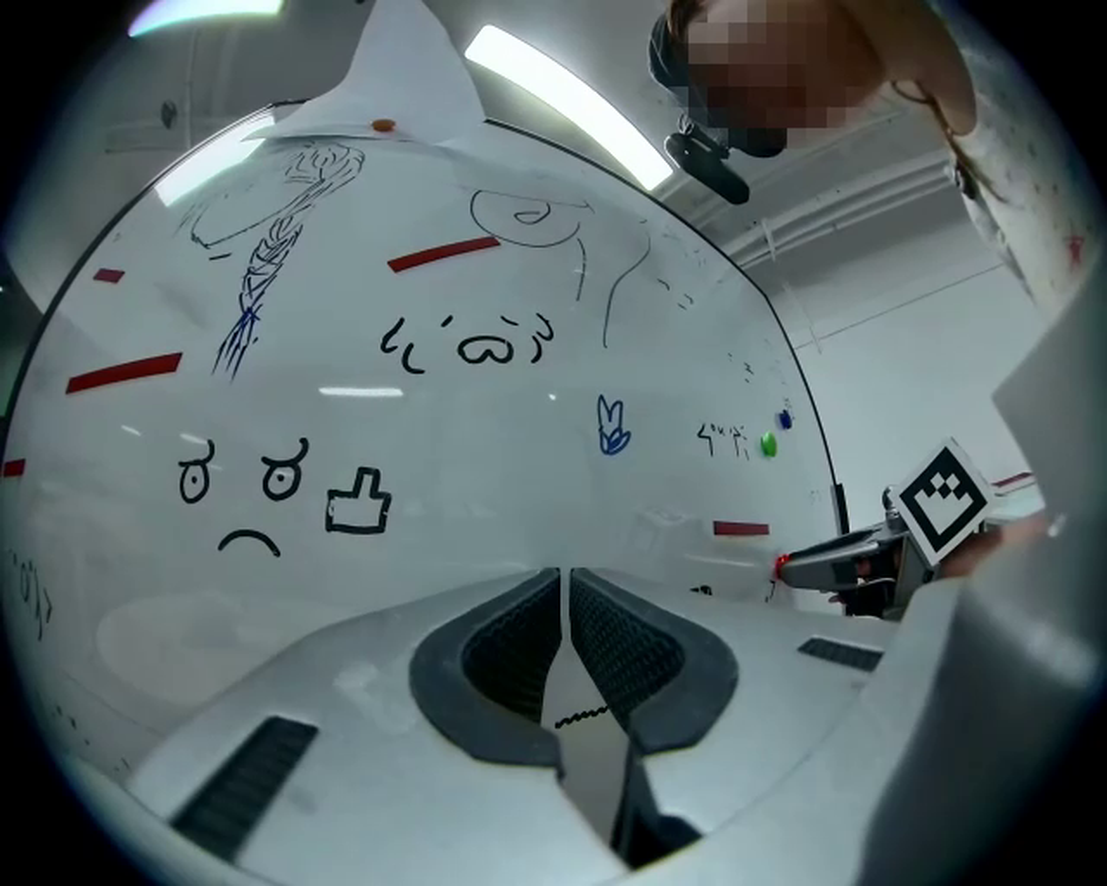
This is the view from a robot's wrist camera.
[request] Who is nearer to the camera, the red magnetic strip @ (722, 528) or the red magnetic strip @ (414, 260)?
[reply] red magnetic strip @ (414, 260)
